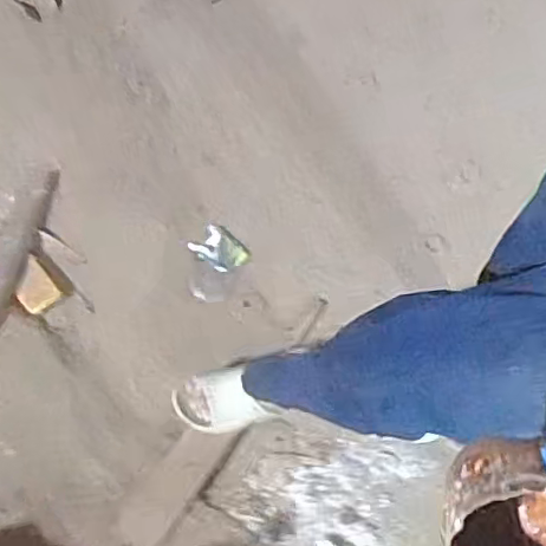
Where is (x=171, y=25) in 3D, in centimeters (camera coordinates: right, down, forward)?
(-20.0, -49.1, 132.6)

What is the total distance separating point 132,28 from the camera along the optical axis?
1.333 m

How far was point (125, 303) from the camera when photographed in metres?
1.153

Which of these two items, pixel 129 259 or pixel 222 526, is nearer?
pixel 222 526

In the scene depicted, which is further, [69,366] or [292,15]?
[292,15]

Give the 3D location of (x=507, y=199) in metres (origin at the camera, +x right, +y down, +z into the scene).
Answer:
(0.431, -0.136, 1.231)

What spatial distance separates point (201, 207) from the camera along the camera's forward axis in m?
1.227

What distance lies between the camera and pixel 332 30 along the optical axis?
4.505 ft

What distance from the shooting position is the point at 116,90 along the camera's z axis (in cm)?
134.1

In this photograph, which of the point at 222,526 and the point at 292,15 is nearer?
the point at 222,526

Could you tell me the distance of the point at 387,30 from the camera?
1.378 metres

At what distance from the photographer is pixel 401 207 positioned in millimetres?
1248

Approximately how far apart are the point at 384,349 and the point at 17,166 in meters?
0.897

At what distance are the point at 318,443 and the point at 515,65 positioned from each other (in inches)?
33.59

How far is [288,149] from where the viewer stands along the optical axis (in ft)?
4.223

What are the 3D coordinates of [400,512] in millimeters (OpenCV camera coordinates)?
(204, 385, 1074)

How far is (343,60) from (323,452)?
76.6 centimetres

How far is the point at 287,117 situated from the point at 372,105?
17.1 centimetres

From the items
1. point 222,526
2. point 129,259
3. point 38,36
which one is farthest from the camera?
point 38,36

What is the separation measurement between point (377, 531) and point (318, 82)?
839mm

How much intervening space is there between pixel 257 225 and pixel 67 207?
34.4cm

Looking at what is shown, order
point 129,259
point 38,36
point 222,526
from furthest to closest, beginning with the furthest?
point 38,36, point 129,259, point 222,526

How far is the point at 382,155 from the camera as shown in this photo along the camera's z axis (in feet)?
4.228
